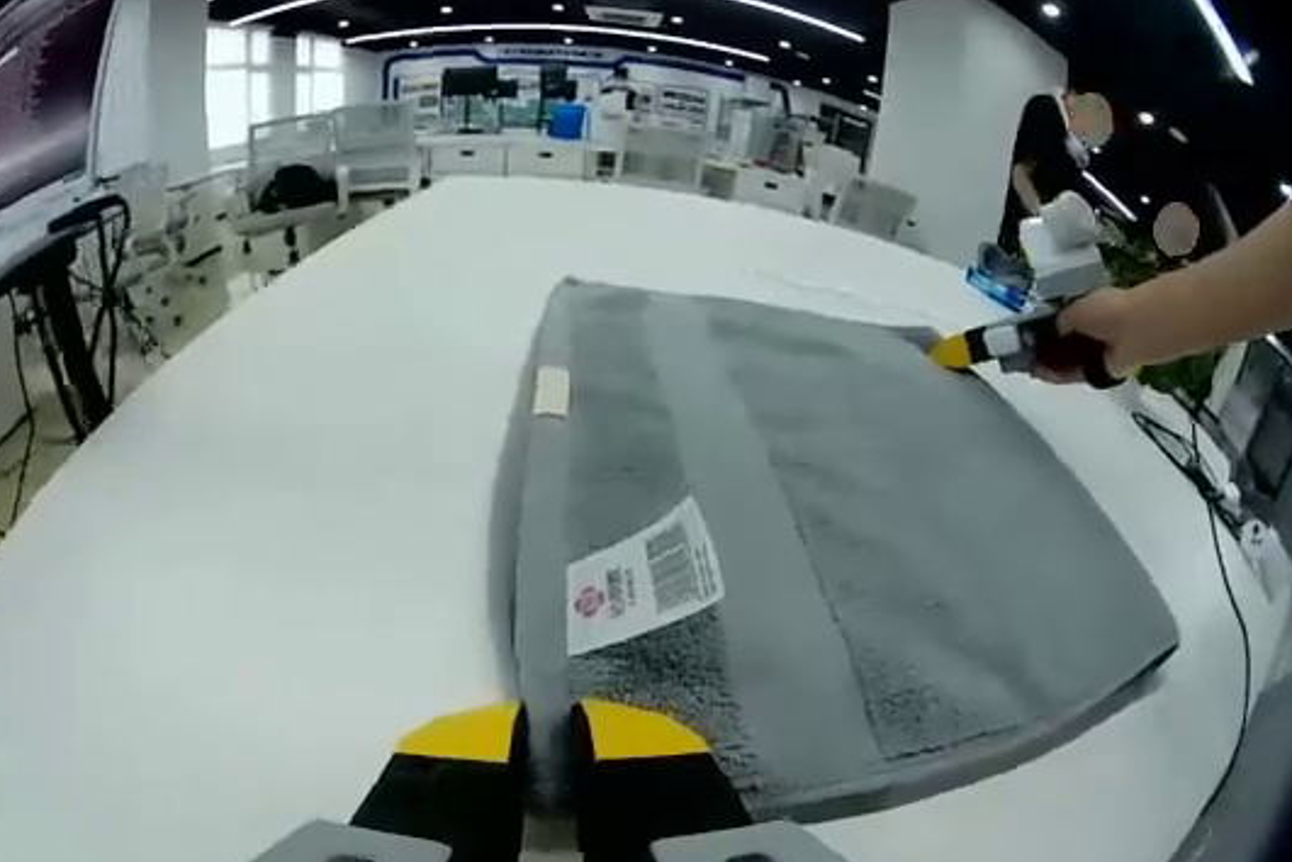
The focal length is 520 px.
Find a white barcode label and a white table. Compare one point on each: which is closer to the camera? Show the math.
White barcode label: at (643, 575), depth: about 14.3 cm
White table: at (249, 515), depth: about 16.5 cm
Depths: 14.3 < 16.5
Answer: white barcode label
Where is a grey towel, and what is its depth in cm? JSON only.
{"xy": [835, 515], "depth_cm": 18.1}
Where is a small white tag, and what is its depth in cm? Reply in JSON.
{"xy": [553, 390], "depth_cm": 23.5}
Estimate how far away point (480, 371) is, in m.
0.26
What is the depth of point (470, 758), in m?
0.08
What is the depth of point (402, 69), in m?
4.94
